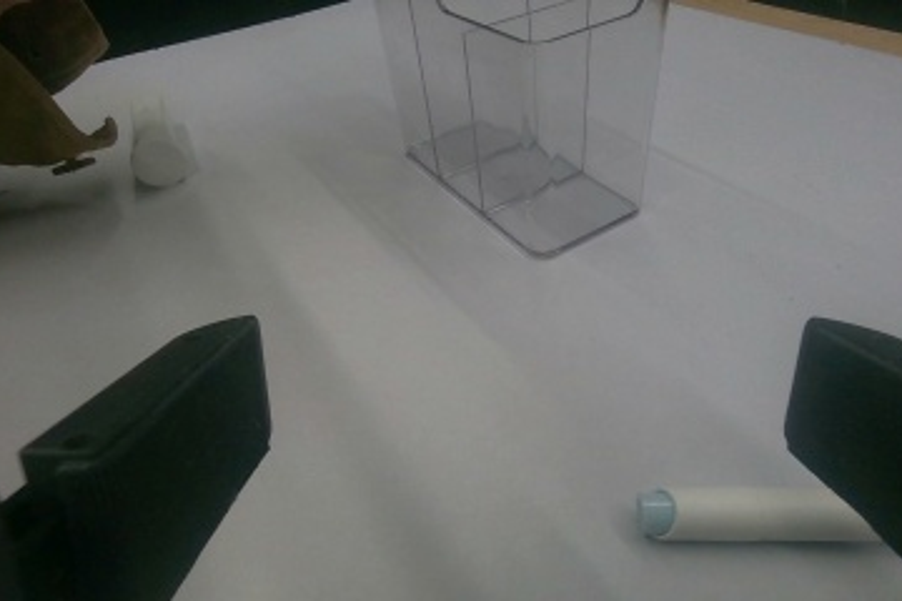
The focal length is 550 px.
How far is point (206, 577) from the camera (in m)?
0.145
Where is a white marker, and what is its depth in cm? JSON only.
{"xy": [740, 514], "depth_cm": 13.1}
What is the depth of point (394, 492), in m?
0.157
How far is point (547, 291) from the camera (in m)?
0.212
